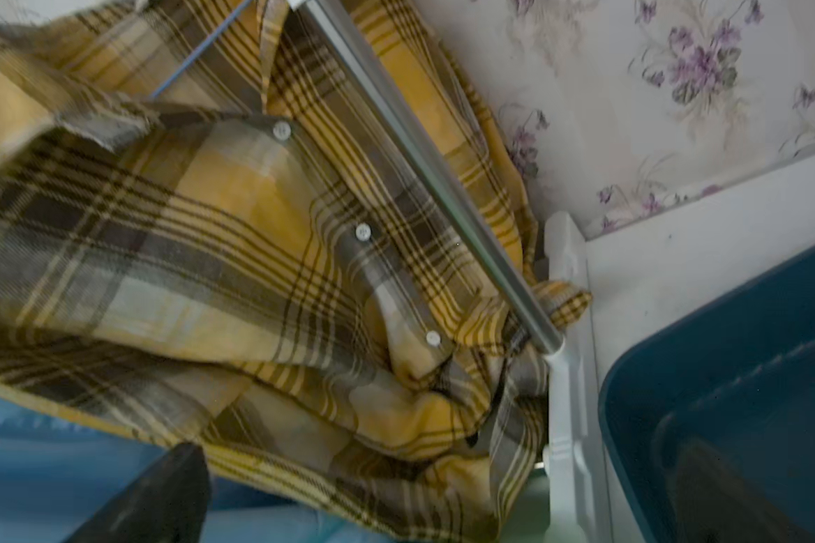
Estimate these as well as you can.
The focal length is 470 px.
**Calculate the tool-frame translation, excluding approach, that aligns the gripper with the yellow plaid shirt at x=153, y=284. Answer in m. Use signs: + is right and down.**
-0.159, 0.067

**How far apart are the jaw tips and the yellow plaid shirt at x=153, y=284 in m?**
0.229

